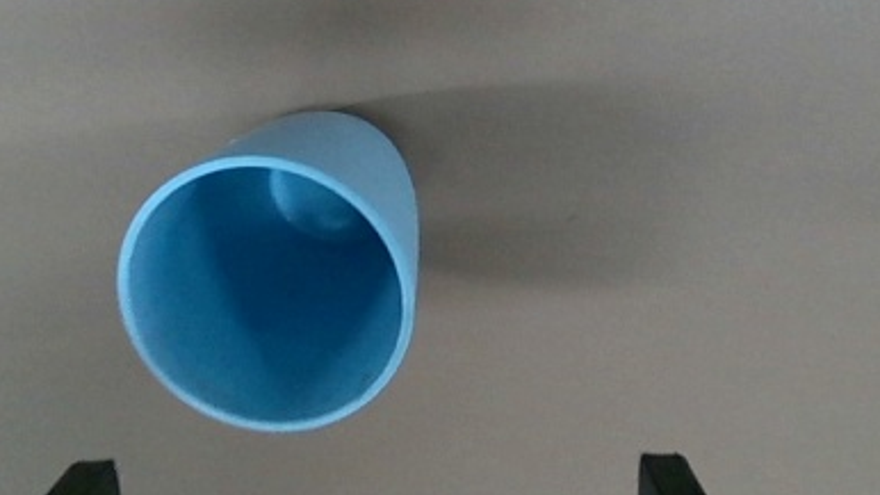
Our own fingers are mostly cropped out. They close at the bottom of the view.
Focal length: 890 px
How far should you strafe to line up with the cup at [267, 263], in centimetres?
left 4.9 centimetres
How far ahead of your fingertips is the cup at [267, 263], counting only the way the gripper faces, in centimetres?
15.3 centimetres
